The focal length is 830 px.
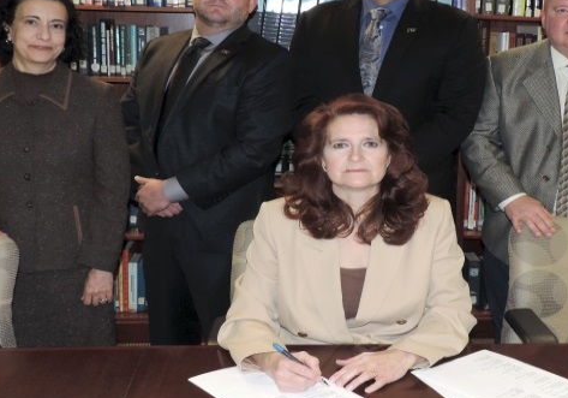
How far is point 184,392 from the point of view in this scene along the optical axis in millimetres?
1685

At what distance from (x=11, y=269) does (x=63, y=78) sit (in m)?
0.71

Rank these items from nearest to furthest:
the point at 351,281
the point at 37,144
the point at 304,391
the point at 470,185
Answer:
1. the point at 304,391
2. the point at 351,281
3. the point at 37,144
4. the point at 470,185

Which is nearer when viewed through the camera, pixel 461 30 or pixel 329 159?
pixel 329 159

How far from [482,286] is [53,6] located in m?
2.70

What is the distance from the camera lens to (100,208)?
8.80 feet

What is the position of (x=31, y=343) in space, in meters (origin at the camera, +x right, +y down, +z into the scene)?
(-0.81, 0.46, 2.70)

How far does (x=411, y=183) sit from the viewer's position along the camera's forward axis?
86.6 inches

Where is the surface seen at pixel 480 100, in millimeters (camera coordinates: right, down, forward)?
(707, -353, 2939)

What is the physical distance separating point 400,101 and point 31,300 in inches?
56.7

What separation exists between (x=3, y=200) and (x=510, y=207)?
5.30 ft

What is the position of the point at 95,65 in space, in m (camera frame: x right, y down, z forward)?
(-0.95, -0.67, 4.20)

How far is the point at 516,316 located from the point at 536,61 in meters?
1.00

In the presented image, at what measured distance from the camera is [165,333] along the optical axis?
122 inches

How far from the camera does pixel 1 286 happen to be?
2.28 m

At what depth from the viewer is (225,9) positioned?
119 inches

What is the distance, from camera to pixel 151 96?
307 centimetres

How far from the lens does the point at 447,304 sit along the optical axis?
207 centimetres

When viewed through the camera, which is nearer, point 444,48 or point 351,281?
point 351,281

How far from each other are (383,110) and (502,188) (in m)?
0.71

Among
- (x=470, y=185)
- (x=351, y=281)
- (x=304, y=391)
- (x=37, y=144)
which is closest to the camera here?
(x=304, y=391)

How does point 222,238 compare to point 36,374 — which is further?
point 222,238

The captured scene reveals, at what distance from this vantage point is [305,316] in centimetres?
210
